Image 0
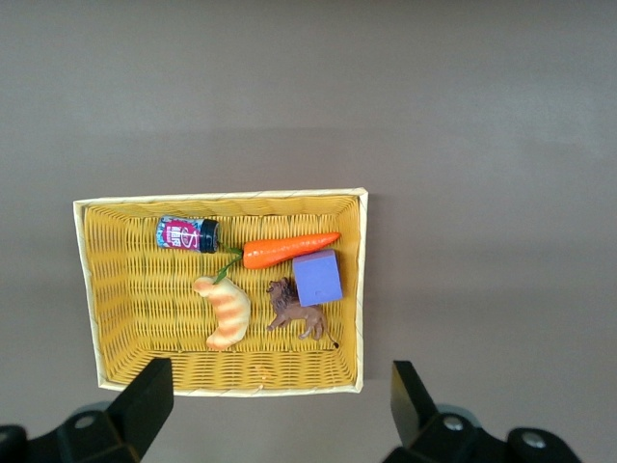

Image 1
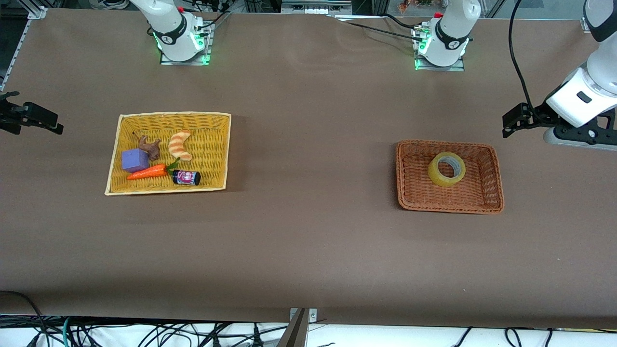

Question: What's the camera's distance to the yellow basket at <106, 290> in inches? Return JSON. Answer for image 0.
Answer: {"estimate_in": 21.3}

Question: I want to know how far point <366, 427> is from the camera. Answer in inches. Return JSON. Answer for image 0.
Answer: {"estimate_in": 24.1}

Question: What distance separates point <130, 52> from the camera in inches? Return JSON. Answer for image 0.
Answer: {"estimate_in": 20.5}

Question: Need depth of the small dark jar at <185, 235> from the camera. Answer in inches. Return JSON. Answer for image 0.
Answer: {"estimate_in": 20.1}

